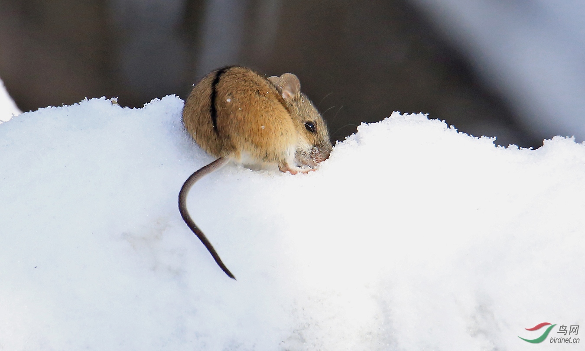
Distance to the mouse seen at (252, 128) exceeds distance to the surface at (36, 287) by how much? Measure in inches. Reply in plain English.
The distance from the camera to the mouse seen at (252, 128) exceeds that to the surface at (36, 287) by 3 in.
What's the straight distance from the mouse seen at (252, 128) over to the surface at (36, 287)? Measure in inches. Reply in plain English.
Measured point to point, the mouse seen at (252, 128) and the surface at (36, 287) are 5 in apart.
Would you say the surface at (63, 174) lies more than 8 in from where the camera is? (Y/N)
Y.
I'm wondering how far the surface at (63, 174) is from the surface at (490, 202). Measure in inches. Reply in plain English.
distance from the surface at (490, 202) to the surface at (63, 174) is roughly 7 in
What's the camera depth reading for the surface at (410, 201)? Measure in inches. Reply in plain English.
The z-distance from the camera to the surface at (410, 201) is 10 in.
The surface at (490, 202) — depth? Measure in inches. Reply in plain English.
The z-distance from the camera to the surface at (490, 202) is 10 in.
